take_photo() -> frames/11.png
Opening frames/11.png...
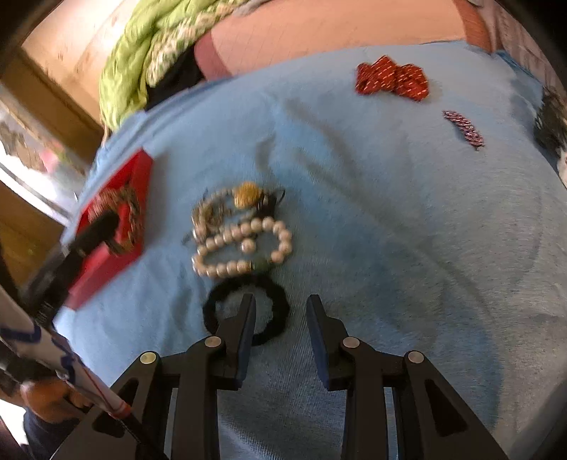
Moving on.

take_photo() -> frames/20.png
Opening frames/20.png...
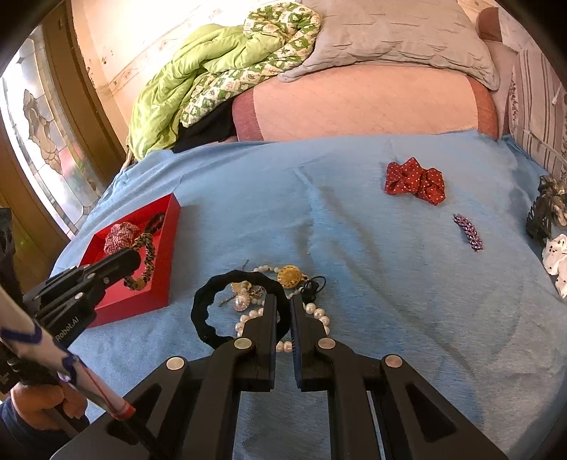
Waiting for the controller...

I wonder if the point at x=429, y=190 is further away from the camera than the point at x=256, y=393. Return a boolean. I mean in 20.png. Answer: true
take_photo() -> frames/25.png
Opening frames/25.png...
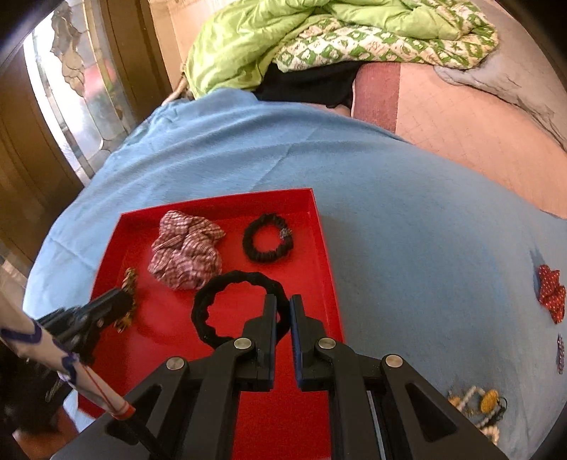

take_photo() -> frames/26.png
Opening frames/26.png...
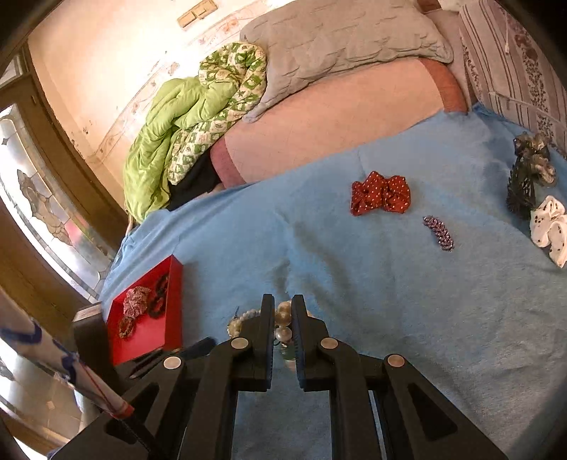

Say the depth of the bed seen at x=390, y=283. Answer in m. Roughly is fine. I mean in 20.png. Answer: 0.19
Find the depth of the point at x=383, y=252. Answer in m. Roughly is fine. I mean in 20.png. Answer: 0.21
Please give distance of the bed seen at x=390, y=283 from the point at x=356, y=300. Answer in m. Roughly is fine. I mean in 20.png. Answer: 0.04
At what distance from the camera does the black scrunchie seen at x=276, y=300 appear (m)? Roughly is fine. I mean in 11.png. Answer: 0.14
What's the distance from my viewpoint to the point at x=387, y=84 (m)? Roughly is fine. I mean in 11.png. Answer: 0.17
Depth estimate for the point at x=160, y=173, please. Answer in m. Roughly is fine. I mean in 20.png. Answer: 0.54
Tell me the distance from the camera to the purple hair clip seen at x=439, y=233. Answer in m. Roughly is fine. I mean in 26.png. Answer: 0.20
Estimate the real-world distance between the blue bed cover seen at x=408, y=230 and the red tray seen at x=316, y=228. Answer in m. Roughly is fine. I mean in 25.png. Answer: 0.12
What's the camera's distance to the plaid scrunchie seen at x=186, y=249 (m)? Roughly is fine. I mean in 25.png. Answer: 0.18
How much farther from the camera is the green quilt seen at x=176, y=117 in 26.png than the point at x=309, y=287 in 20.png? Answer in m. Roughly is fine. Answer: 0.39
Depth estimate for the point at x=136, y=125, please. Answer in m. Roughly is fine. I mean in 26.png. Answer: 0.81
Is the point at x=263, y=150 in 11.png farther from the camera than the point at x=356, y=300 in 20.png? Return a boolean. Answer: true
